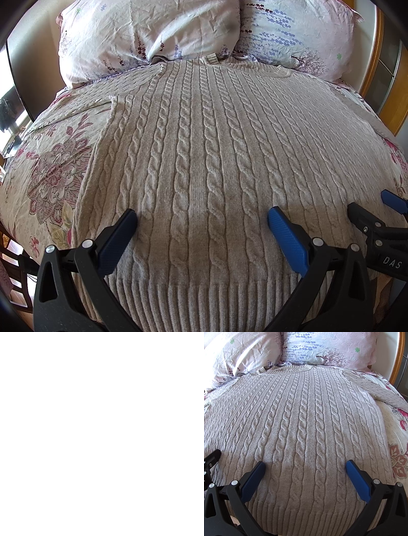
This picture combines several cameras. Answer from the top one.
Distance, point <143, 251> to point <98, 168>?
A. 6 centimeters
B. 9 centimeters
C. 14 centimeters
B
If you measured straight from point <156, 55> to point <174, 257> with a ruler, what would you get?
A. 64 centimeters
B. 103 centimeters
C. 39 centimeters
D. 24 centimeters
C
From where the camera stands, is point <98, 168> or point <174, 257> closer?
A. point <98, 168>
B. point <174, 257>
B
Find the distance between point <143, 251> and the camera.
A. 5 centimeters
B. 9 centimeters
B
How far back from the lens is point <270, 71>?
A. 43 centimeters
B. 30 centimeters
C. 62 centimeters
B
